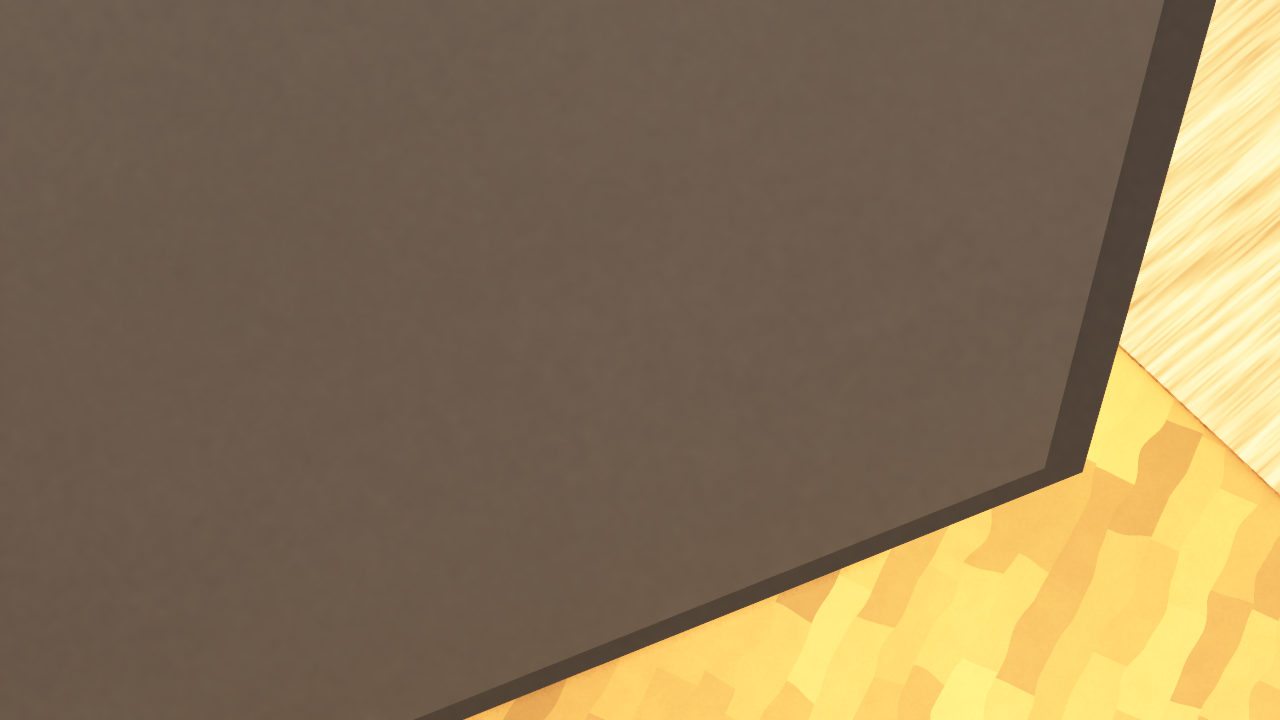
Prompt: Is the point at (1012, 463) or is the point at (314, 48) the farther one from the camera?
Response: The point at (1012, 463)

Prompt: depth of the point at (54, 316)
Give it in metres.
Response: 0.379 m

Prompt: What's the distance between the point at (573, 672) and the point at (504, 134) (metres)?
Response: 0.192 m

